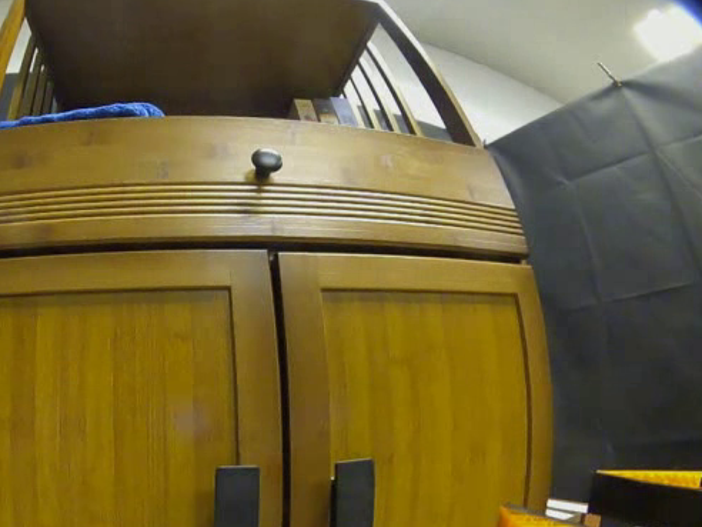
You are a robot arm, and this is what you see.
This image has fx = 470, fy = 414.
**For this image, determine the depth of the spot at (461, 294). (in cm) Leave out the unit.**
42.6

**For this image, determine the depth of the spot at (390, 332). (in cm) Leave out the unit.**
38.0

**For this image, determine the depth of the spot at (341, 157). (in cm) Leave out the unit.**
44.5

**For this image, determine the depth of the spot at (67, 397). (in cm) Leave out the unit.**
26.3

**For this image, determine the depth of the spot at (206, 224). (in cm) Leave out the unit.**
35.9

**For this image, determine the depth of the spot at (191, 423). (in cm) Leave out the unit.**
29.4

